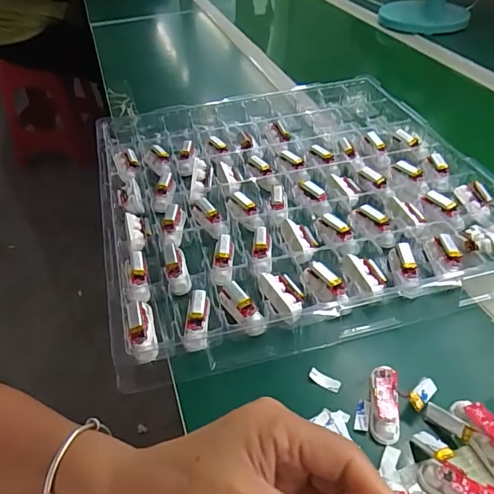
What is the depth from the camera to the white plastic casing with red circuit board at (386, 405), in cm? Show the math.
Opposite edges: (384, 365), (384, 445)
True span across the line of sight: about 6.4 cm
Apparent span = 445 - 365 = 80 px
Focal length: about 440 px
Depth = focal length * true span / apparent span = 440 * 6.4 / 80 = 35.2 cm
